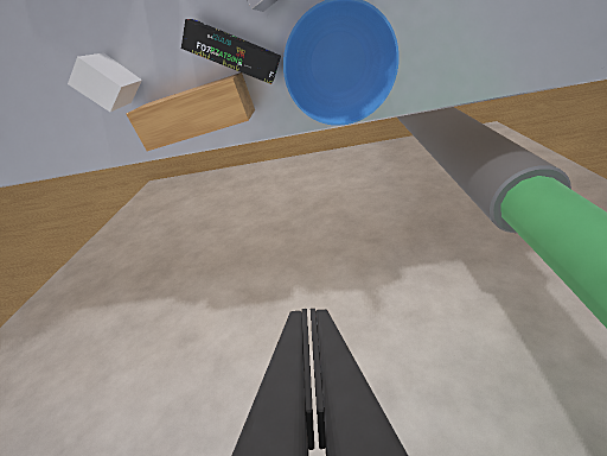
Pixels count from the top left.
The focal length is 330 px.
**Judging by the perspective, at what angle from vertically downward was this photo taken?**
about 32°

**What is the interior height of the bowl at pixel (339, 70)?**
about 1.3 inches

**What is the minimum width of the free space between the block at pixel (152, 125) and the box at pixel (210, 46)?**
about 0.2 inches

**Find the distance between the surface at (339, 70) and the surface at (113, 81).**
about 8.4 inches

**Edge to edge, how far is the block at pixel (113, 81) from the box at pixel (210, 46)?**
about 2.5 inches

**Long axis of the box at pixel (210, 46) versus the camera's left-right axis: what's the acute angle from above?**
about 20°

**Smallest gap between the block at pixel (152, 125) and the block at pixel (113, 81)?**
about 0.5 inches

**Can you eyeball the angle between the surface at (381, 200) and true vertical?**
about 0°

